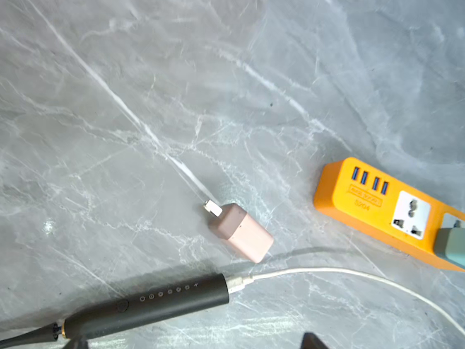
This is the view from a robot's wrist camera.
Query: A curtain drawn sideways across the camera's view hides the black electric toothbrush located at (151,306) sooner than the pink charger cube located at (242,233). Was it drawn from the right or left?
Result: Left.
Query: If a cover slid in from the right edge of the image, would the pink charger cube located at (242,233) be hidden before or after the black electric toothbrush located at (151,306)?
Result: Before.
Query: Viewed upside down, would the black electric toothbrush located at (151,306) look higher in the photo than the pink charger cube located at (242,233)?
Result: Yes.
